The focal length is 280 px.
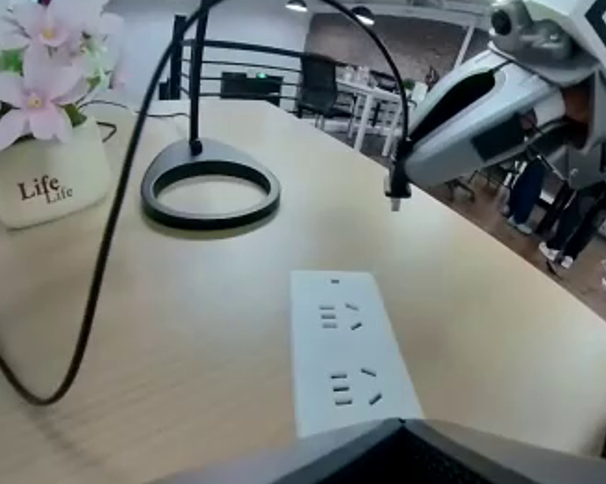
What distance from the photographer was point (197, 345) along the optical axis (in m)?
0.17

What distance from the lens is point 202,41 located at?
312 millimetres

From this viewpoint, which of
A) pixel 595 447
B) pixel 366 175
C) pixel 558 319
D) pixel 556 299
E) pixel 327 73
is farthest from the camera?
pixel 327 73

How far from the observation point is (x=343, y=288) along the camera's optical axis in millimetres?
174

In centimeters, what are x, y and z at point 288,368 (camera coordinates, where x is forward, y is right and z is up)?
(15.9, -1.1, -7.4)

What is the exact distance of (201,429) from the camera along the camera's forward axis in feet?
0.41

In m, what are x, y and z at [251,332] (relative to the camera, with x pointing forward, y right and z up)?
(0.178, -0.035, -0.057)

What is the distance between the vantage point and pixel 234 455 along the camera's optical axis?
117 millimetres

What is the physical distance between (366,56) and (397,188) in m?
5.26

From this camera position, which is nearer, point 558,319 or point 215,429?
point 215,429

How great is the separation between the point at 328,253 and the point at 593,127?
8.77 inches

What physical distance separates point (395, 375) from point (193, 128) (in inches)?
15.02

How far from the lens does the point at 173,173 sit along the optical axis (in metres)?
0.33

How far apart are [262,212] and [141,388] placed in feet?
0.62

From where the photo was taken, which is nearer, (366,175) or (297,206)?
(297,206)

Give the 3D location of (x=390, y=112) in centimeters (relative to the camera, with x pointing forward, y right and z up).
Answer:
(359.3, 110.9, 181.8)

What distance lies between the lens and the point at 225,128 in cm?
53.9

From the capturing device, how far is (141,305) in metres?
0.19

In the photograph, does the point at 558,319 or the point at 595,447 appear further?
the point at 558,319

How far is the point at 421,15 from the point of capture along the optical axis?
11.856ft

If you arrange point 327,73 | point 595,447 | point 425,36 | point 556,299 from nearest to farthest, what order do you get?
point 595,447, point 556,299, point 327,73, point 425,36

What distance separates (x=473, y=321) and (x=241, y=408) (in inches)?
7.49

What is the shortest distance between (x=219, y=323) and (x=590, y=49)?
0.890 ft
